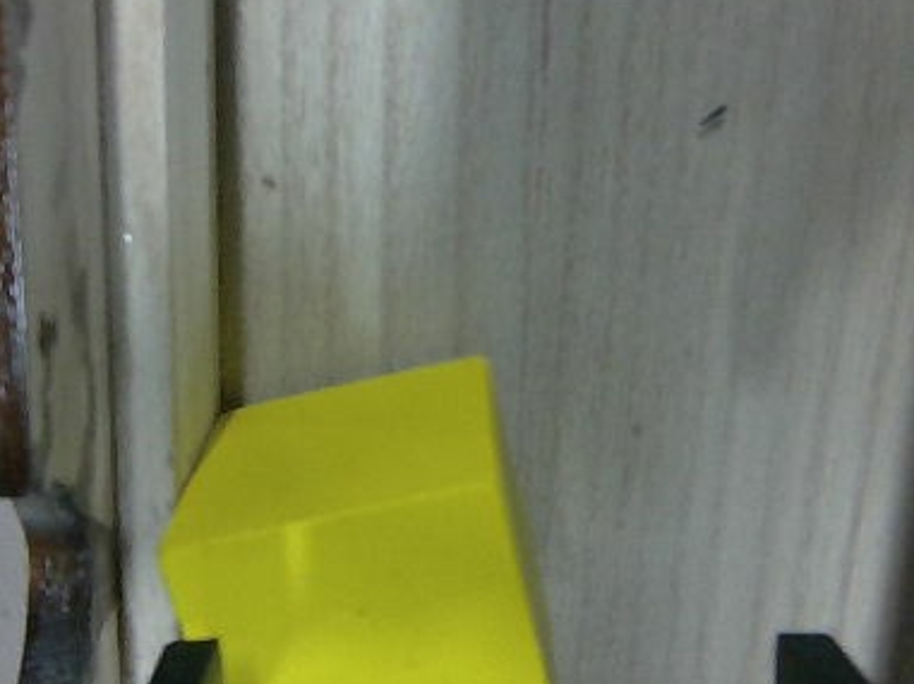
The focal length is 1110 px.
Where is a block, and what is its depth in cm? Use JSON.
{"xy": [344, 550], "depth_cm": 15.8}
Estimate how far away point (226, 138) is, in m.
0.190
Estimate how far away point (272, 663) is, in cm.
16.2
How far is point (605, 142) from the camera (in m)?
0.192
